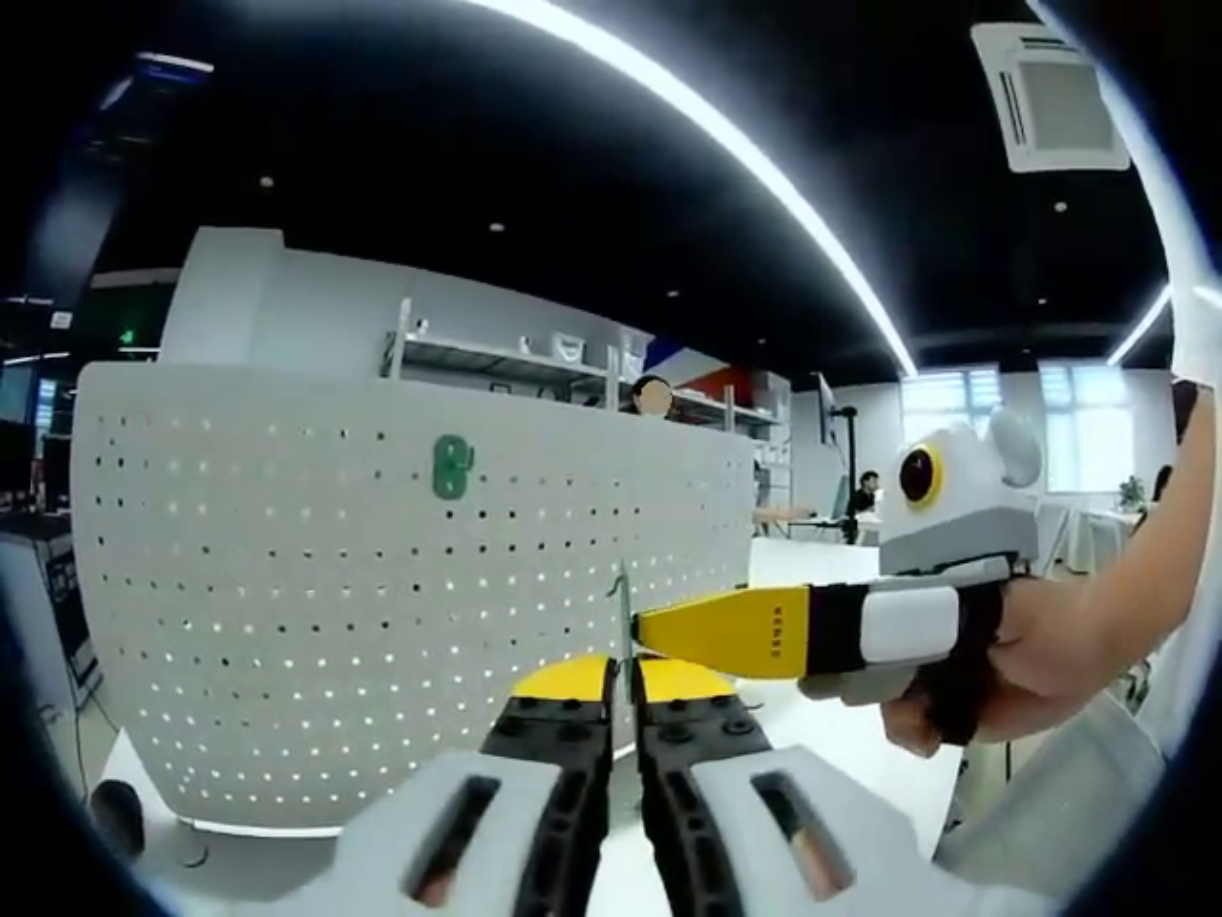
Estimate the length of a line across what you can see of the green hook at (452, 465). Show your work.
Real size ≈ 4.4 cm
Opposite edges: (450, 500), (455, 437)
Size in the image = √((455 - 450)² + (500 - 437)²) = 63 px
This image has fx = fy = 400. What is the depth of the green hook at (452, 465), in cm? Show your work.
Depth = focal length · real size / size in the image = 400 · 4.4 / 63 = 27.9 cm
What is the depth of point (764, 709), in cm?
45.1
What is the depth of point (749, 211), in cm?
223.1
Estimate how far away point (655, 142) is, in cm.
167.2
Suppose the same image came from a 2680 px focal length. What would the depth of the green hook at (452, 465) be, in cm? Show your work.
Depth = focal length · real size / size in the image = 2680 · 4.4 / 63 = 187.2 cm
